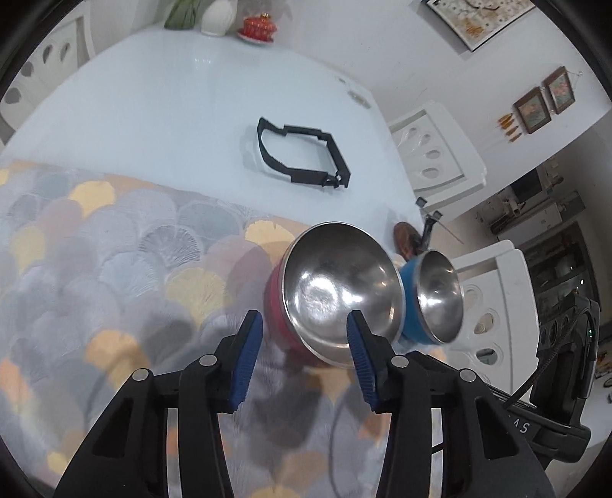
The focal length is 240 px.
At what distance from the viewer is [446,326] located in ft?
0.831

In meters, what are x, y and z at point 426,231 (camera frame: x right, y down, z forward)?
(0.198, -0.040, 0.343)

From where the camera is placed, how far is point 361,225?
0.326 metres

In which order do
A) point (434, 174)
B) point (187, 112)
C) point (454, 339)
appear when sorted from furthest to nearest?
1. point (434, 174)
2. point (187, 112)
3. point (454, 339)

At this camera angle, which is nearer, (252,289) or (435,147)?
(252,289)

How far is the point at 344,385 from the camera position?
0.680 ft

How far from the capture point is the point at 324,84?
500 millimetres

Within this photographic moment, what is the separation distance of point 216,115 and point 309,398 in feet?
1.199

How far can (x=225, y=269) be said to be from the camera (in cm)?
19.6

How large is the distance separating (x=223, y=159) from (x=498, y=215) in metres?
4.942

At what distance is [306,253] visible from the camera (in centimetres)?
18.4

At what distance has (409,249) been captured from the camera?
34.5cm

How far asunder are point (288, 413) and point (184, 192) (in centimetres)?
22.6

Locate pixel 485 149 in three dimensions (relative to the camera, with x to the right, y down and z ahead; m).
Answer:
(0.911, -0.527, 0.822)

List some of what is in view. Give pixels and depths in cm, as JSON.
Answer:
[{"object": "white desk", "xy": [160, 114], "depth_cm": 23.0}, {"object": "red-walled steel-lined bowl", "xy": [337, 290], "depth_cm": 20.5}]

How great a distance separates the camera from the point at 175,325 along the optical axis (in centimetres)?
15.8

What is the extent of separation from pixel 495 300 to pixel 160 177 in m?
0.554

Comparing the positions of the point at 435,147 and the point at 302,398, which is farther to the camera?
the point at 435,147
